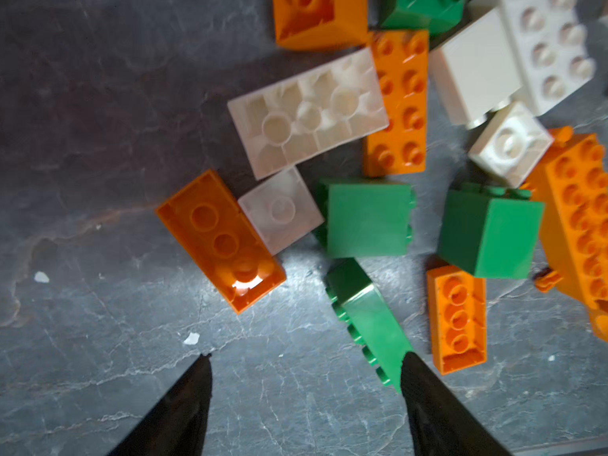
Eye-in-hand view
To bring the orange brick at x=202, y=217 into the middle of the view after focusing on the green lego brick at x=490, y=222, should I tell the operator to pan right or left?
left
After rotating the frame by 180°, which direction from the green lego brick at x=490, y=222, left or right, would you look to find the orange brick at x=202, y=217?
right
